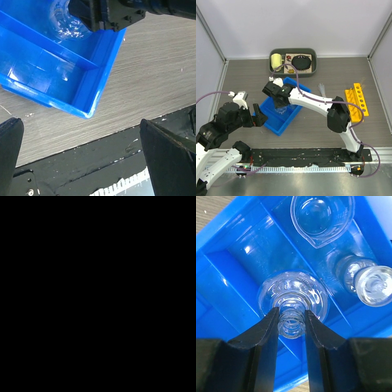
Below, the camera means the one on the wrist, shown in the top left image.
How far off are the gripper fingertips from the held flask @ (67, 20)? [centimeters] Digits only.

20.4

